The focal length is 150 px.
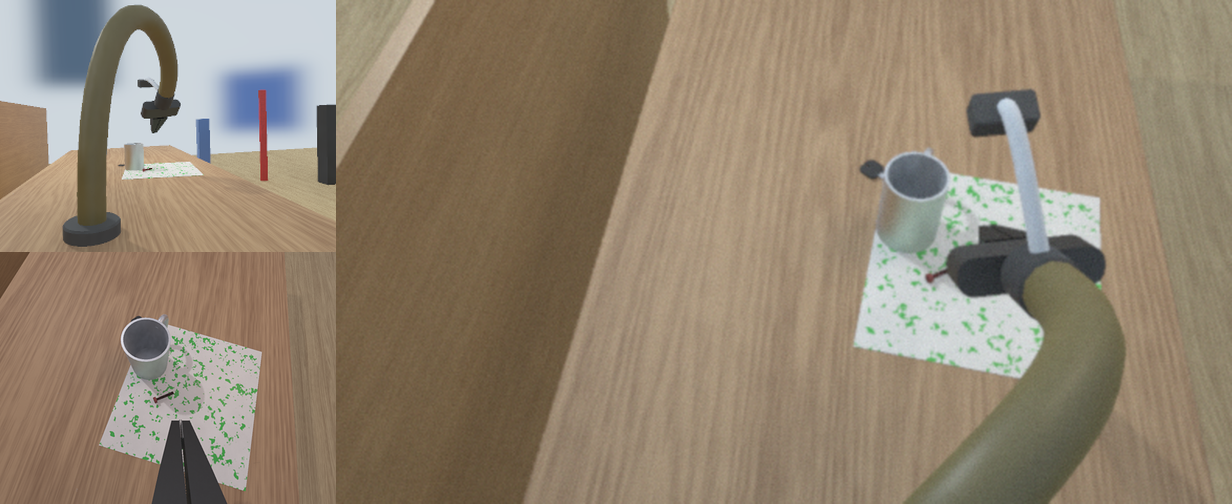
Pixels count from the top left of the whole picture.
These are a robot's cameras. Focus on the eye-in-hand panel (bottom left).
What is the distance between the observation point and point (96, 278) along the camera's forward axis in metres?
0.35

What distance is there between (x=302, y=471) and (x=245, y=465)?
895 mm

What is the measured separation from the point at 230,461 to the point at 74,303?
17.33 inches

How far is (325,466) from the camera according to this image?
0.83 meters

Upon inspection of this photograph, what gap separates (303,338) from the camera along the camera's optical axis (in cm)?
106.6

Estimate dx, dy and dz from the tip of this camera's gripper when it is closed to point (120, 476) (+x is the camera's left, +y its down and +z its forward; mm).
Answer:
(87, 115, 106)

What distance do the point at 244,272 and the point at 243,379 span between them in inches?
11.39

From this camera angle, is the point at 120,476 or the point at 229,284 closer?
the point at 120,476

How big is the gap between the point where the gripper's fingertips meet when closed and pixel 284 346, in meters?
0.33

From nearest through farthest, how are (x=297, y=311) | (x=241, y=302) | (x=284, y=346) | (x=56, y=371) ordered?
(x=56, y=371)
(x=284, y=346)
(x=241, y=302)
(x=297, y=311)

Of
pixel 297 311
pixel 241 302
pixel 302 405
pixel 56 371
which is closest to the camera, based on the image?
pixel 56 371

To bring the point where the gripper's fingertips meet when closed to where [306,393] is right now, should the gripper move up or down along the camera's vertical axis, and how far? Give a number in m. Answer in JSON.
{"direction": "down", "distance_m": 0.055}

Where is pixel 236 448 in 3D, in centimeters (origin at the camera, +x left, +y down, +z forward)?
(-11.8, 12.2, 26.3)

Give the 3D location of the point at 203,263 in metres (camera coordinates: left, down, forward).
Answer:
(-0.090, -0.294, 0.386)

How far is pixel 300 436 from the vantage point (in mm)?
870

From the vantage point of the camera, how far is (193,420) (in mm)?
272

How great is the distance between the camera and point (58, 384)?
0.28 metres

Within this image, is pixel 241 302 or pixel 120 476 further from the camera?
pixel 241 302

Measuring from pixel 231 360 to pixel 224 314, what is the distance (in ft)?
0.37

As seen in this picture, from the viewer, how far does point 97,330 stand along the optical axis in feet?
1.03

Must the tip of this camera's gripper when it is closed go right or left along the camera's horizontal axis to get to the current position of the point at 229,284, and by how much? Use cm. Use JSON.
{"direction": "right", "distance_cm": 13.9}

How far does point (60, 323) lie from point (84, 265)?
0.17 meters

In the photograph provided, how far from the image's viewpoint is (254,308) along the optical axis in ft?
1.16

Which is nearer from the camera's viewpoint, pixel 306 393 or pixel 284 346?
pixel 284 346

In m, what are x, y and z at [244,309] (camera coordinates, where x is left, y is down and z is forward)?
(-0.179, -0.159, 0.352)

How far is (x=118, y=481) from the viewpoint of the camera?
24.0 cm

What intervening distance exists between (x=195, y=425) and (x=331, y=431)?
113.1cm
